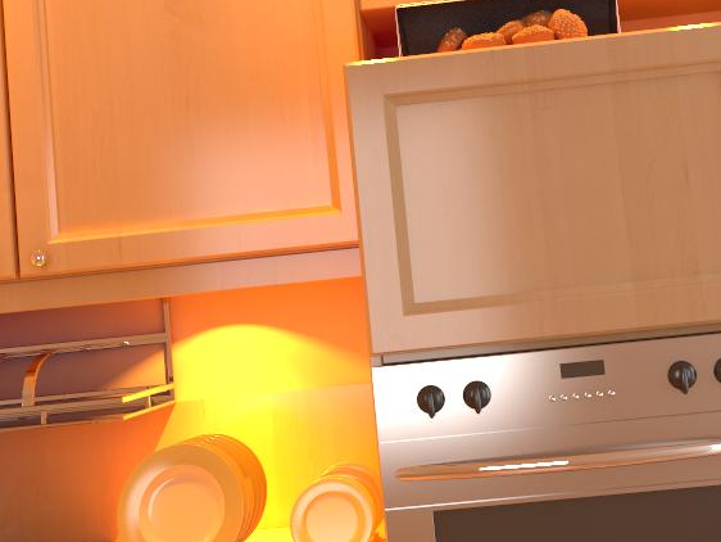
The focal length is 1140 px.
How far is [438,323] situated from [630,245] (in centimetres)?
29

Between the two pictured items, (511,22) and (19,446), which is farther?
(19,446)

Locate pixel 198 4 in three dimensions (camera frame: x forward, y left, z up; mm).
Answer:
(1909, 272, 447)

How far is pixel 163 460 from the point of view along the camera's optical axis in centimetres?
188

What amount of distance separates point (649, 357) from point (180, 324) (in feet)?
3.34

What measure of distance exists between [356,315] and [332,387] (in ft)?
0.47

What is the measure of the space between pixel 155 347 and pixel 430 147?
88cm

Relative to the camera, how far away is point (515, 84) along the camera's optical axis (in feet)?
5.13

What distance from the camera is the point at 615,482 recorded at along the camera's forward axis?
1536 mm

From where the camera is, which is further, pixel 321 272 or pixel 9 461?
pixel 9 461

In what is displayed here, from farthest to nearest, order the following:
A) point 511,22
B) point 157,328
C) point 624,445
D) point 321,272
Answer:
point 157,328
point 321,272
point 511,22
point 624,445

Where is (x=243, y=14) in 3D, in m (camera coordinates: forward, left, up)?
(1.90, 0.20, 0.43)

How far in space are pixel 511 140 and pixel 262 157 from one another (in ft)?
1.61

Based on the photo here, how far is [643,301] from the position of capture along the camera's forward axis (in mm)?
1531

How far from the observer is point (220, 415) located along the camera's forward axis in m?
2.22

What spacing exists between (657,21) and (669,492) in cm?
99

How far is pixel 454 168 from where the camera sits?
1578mm

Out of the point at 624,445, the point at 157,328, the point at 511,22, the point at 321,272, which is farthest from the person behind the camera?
the point at 157,328

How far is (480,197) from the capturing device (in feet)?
5.16

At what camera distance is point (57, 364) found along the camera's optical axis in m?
2.26

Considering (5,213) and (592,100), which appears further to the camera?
(5,213)

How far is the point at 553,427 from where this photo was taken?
155 cm

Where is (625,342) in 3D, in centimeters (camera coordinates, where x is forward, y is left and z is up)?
(155, -36, -10)
